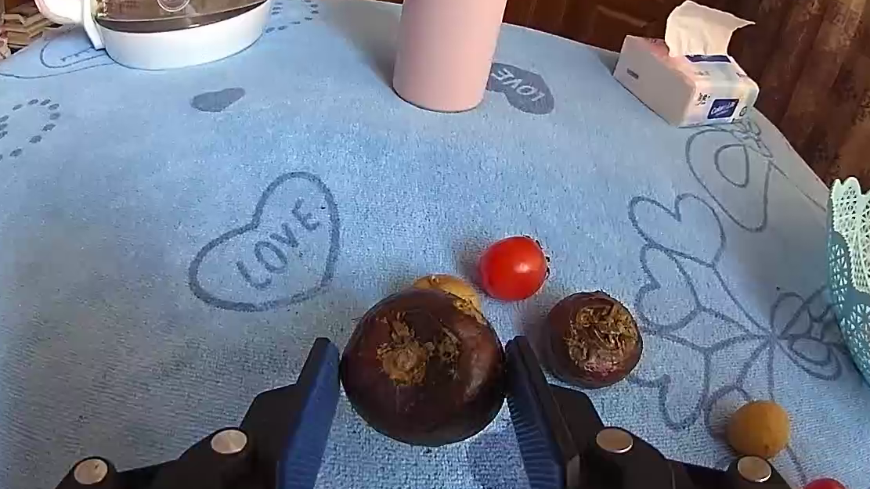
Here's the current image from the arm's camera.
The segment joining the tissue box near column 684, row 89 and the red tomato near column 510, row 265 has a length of 27.3 cm.
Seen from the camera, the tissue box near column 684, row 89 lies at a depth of 34.2 cm.
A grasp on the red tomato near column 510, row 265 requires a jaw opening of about 2.8 cm.
